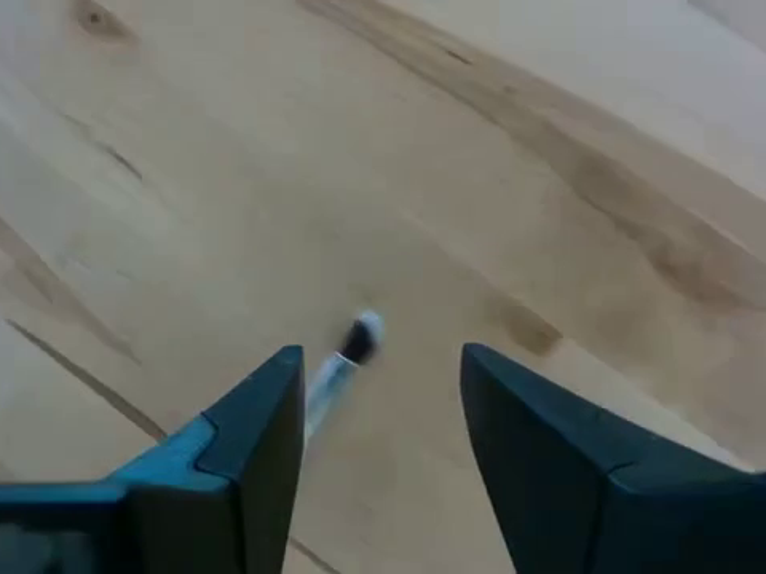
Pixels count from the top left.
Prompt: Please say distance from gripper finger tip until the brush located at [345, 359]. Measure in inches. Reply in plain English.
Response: roughly 1.1 inches

